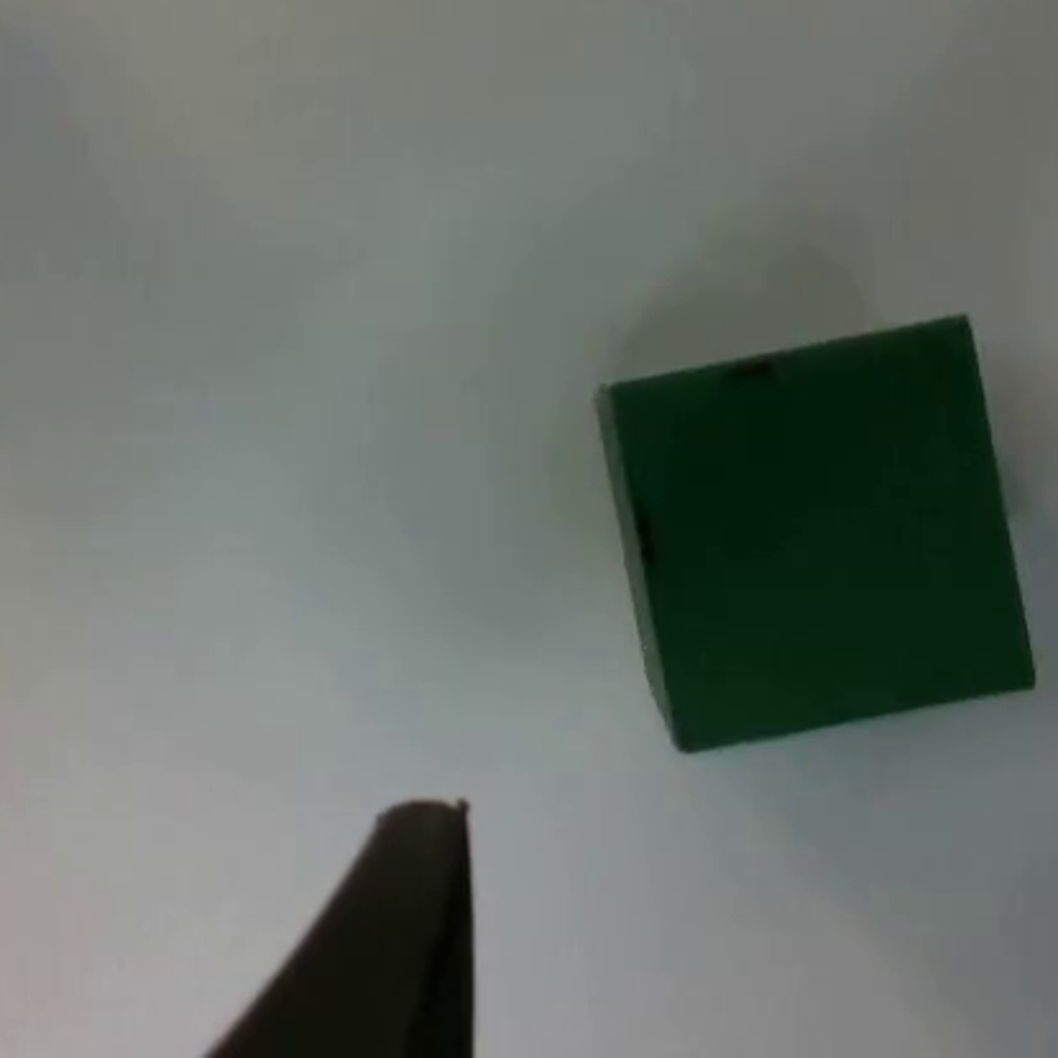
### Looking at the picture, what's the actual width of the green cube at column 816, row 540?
50 mm

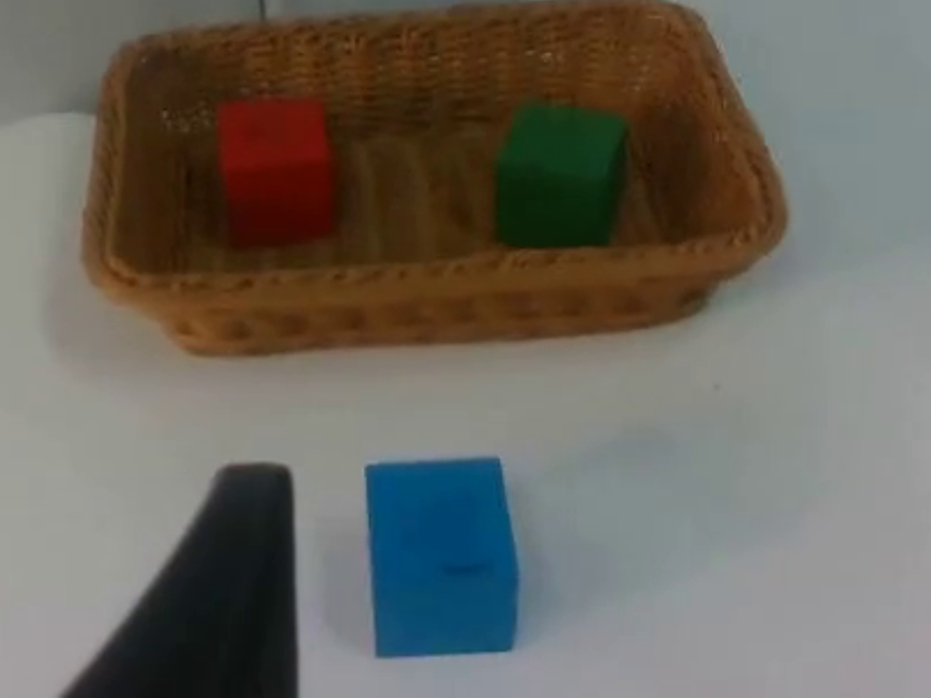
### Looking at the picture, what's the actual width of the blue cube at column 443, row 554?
48 mm

